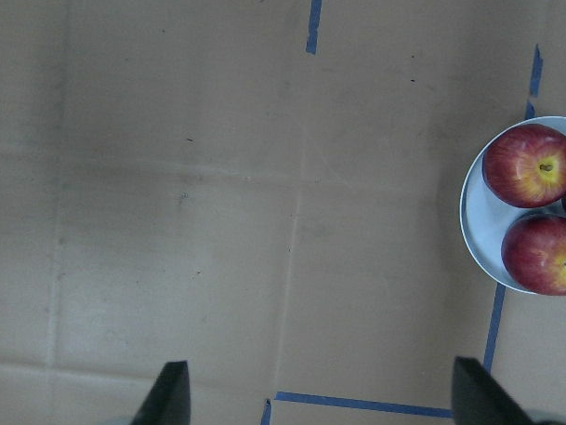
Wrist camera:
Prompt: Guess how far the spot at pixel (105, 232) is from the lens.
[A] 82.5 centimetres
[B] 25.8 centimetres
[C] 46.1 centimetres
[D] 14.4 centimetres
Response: C

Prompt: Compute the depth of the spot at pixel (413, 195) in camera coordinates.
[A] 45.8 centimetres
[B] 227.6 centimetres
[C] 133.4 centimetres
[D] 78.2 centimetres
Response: A

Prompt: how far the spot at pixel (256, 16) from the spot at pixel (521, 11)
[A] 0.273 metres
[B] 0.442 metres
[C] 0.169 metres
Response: A

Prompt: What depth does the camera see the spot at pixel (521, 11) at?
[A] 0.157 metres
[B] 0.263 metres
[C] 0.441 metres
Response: C

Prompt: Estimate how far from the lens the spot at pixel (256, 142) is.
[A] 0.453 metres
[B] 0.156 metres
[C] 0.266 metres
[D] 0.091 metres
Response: A

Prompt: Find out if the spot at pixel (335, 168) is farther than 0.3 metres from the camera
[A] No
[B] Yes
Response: B

